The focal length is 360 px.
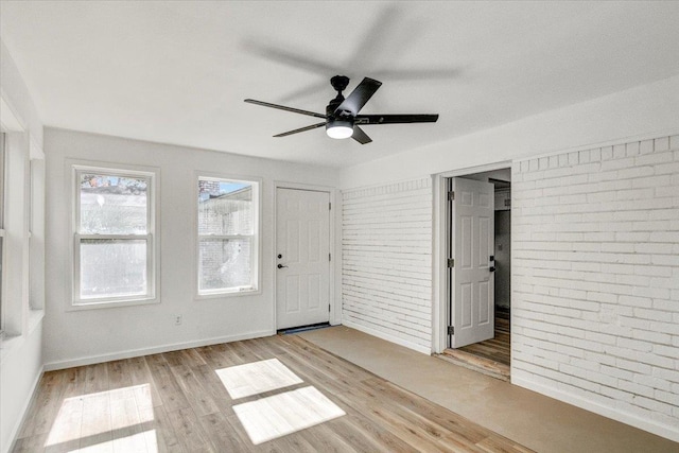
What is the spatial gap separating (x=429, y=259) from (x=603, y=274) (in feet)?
5.77

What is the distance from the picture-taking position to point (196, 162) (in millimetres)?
4473

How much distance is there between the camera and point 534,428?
2613 mm

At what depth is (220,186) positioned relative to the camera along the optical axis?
4.73 m

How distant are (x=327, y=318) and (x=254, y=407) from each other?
269 cm

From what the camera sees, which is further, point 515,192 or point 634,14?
point 515,192

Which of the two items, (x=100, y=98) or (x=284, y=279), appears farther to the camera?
(x=284, y=279)

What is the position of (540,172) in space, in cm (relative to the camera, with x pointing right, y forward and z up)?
(177, 321, 48)

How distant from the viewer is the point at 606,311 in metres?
2.79

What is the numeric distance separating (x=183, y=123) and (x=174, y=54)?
1.39 metres

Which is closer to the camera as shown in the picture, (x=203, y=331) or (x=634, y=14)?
(x=634, y=14)

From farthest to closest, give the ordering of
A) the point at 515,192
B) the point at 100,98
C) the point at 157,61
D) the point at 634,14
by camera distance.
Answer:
the point at 515,192
the point at 100,98
the point at 157,61
the point at 634,14

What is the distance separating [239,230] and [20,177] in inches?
99.8

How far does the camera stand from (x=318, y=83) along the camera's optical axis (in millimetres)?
2572

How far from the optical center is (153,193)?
4215mm

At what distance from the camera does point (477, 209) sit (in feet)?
15.0

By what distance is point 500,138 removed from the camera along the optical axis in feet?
11.6

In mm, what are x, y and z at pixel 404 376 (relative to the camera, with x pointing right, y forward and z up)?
(641, 3580, -1470)

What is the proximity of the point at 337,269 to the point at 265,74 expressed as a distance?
3.65m

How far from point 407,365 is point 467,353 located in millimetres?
749

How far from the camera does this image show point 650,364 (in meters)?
2.55

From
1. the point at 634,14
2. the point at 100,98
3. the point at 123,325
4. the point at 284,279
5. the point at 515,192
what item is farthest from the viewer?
the point at 284,279

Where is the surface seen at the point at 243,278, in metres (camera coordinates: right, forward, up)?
(-1.29, 4.89, -0.70)
